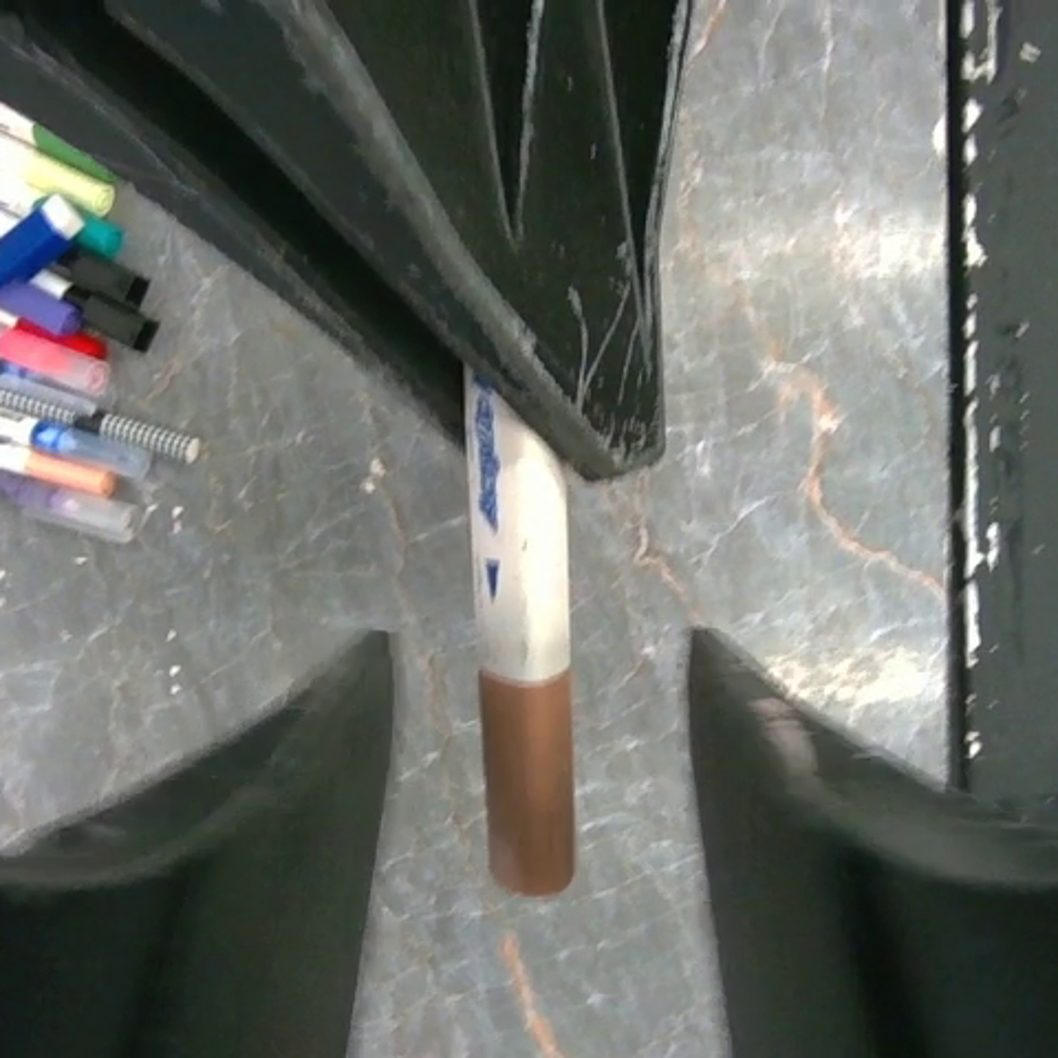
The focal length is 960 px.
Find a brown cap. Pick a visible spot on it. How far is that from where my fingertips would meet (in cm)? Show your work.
Where the fingertips would meet: at (537, 651), depth ~ 14.9 cm
Brown cap: at (525, 710), depth ~ 12.2 cm
Ahead = object depth - fingertip depth = 12.2 - 14.9 = -2.7 cm
Right of the fingertips ~ -0.1 cm
Down from the fingertips ~ 0.4 cm
Distance = sqrt(ahead**2 + right**2 + down**2) = sqrt((-2.7)**2 + (-0.1)**2 + 0.4**2) = 2.7 cm
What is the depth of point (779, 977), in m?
0.084
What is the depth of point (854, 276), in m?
0.342
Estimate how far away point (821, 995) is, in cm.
7.2
